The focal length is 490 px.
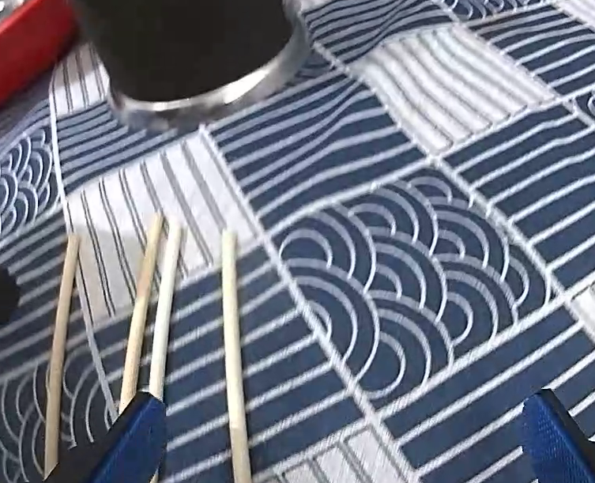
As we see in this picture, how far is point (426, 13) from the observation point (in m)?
0.246

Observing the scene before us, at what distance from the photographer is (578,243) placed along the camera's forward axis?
15.1 centimetres

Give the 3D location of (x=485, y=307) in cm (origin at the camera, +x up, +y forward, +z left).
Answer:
(-2.1, 14.6, -5.9)

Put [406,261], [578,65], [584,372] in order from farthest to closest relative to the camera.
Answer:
[578,65] > [406,261] > [584,372]

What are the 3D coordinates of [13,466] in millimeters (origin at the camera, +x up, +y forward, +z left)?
(-80, 143, 106)

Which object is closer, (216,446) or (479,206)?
(216,446)

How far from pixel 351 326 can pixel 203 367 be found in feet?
0.163

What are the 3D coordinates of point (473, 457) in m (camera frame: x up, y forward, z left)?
(-0.060, 0.120, -0.049)

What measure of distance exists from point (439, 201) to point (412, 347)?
0.190 feet

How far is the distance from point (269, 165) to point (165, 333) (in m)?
0.080

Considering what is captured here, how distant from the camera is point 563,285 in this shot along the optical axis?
0.472 ft

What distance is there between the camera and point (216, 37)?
20.2 cm

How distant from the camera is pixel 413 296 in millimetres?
153

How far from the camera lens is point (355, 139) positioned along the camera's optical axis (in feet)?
0.651

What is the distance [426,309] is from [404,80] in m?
0.118

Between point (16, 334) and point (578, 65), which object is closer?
point (16, 334)

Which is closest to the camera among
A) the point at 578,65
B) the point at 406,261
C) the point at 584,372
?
the point at 584,372

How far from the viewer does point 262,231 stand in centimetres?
18.0

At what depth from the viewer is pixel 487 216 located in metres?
0.165

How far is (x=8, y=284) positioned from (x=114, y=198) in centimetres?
7.1

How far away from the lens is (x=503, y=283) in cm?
14.9

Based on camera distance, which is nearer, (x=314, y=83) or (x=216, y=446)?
(x=216, y=446)

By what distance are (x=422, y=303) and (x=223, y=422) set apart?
7.3cm
